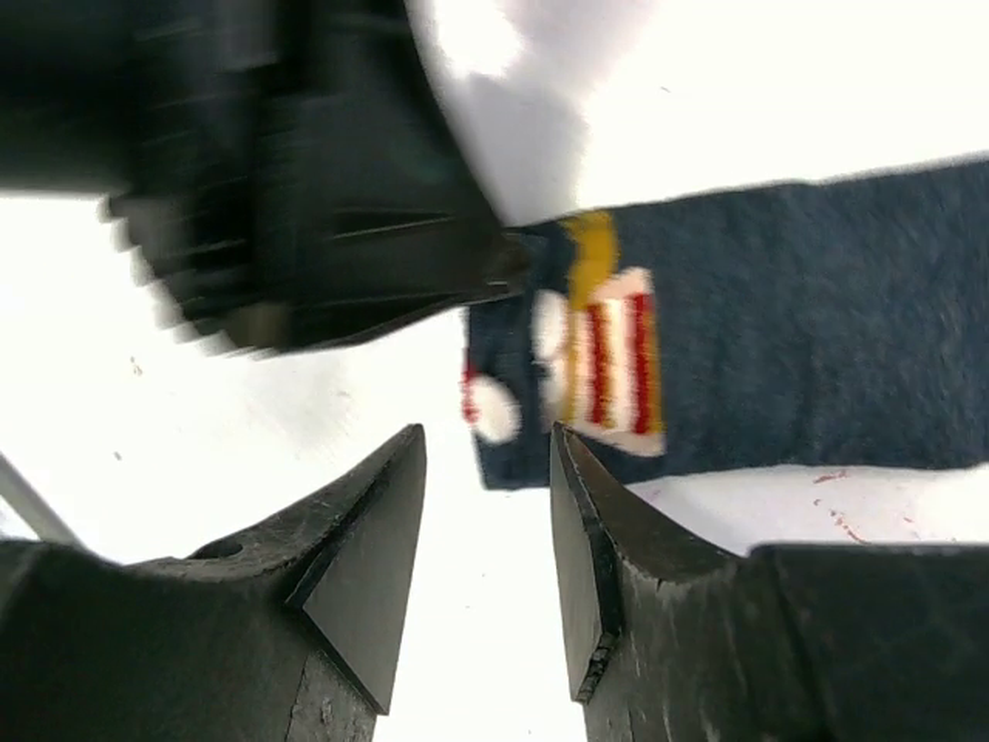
<question>Could you work out how far sideways the hand needs to shift to line up with the sock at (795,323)?</question>
<answer>0.082 metres right, more or less.</answer>
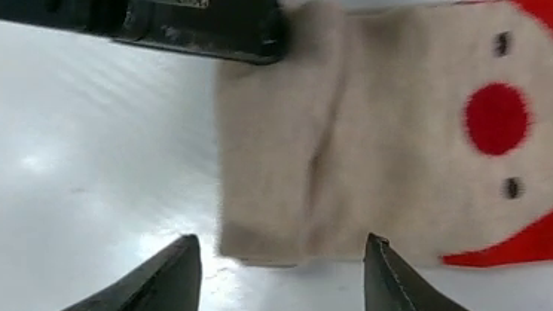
<question>Could you work out how far sideways the hand needs to shift to line up with the sock at (518,128)?</question>
<answer>0.069 metres right, more or less.</answer>
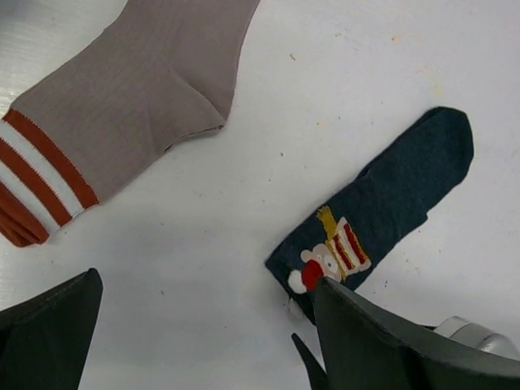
<question>Could you work out how far sideways the hand needs to shift to line up with the sock at (151,85)?</question>
<answer>0.041 metres left, more or less.</answer>
